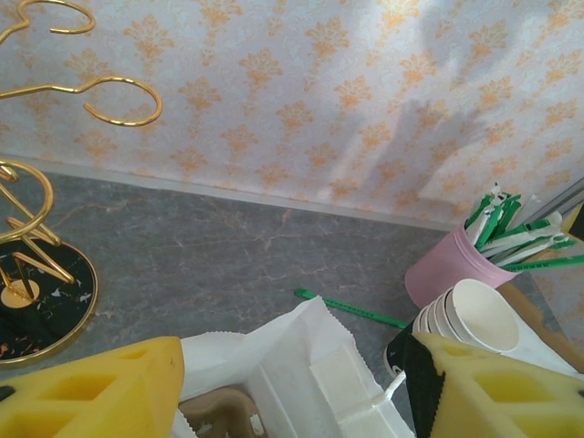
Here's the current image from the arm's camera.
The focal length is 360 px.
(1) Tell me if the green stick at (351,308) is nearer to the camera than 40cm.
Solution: no
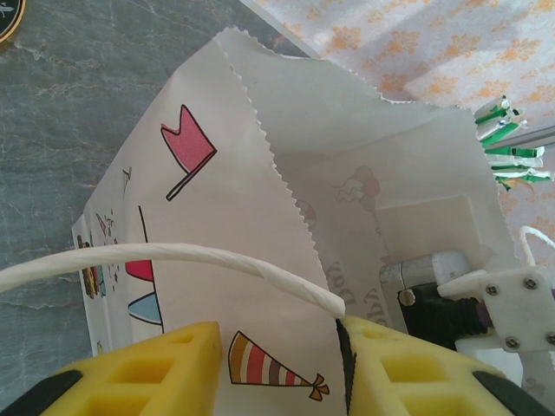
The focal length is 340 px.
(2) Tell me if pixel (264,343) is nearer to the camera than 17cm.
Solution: yes
